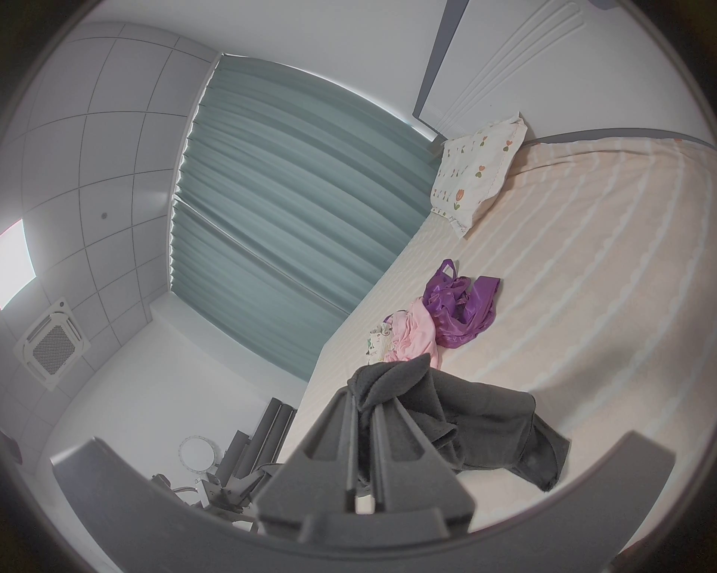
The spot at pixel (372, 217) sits 1.56 metres from the camera.
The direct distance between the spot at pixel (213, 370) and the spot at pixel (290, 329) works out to 1.39 metres.
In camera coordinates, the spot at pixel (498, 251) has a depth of 0.42 metres.
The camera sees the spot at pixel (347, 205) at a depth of 1.54 metres.
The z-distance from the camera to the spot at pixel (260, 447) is 1.83 metres.
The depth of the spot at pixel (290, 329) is 2.33 metres.
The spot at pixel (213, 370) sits 2.25 metres from the camera.
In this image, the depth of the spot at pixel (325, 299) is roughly 2.00 metres.
